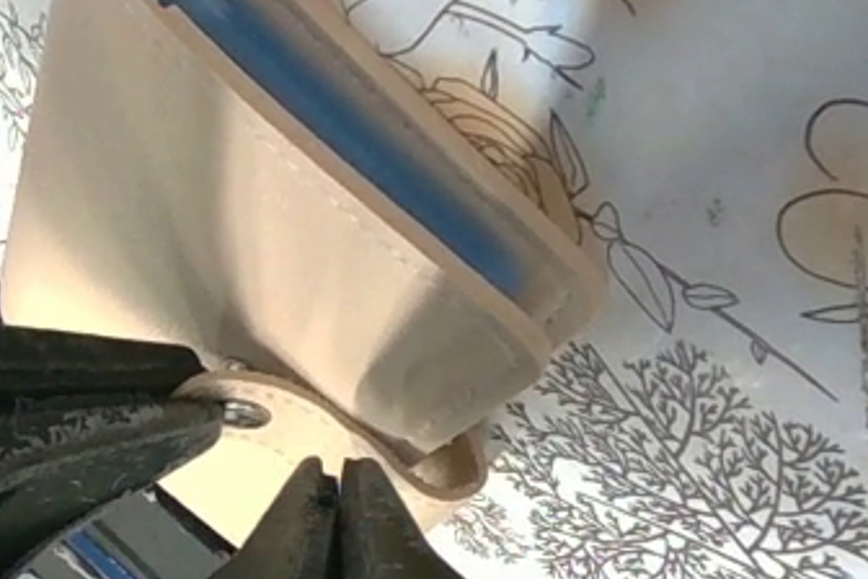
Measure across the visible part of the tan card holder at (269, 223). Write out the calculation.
Actual size ≈ 8.2 cm
Opposite edges: (47, 47), (483, 473)
Apparent size = √((483 − 47)² + (473 − 47)²) = 610 px
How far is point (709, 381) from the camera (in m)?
0.13
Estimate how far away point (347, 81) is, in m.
0.13
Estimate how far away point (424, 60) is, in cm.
12.5
